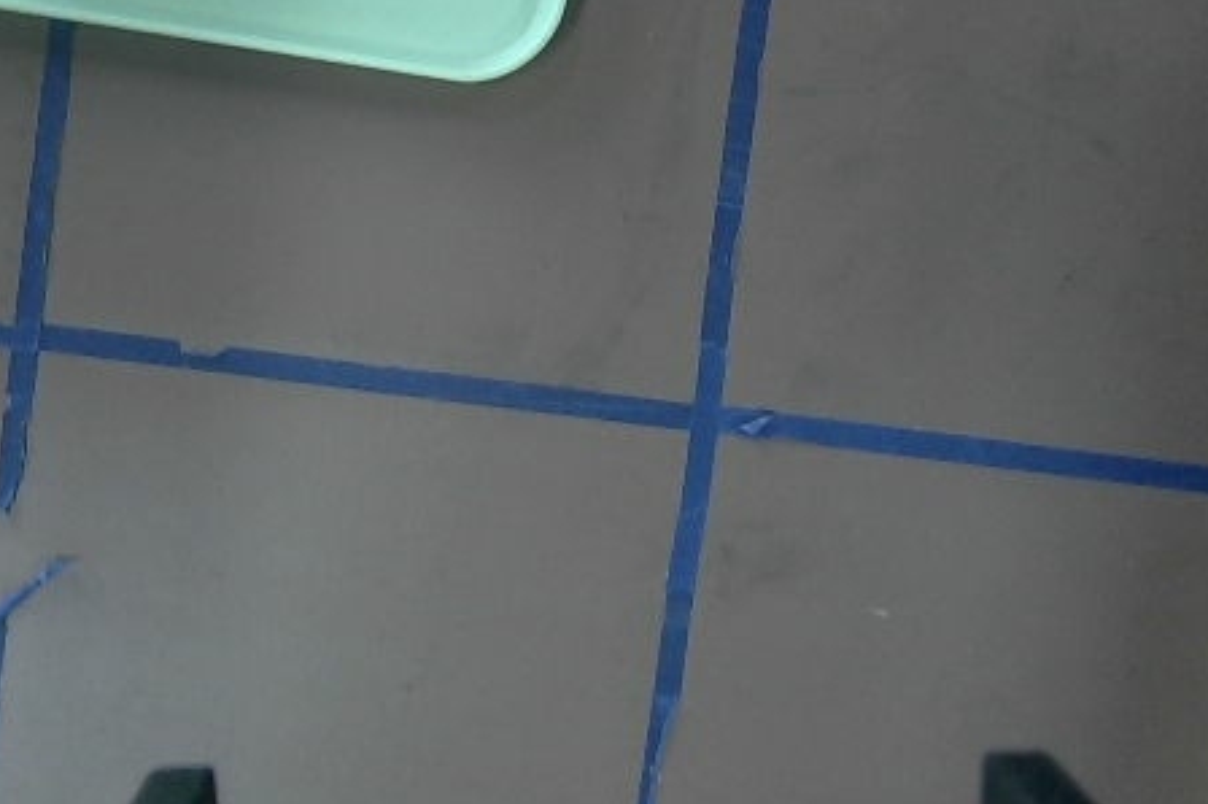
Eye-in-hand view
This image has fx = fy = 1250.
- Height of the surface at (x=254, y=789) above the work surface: 0.0 cm
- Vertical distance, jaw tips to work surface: 28.9 cm
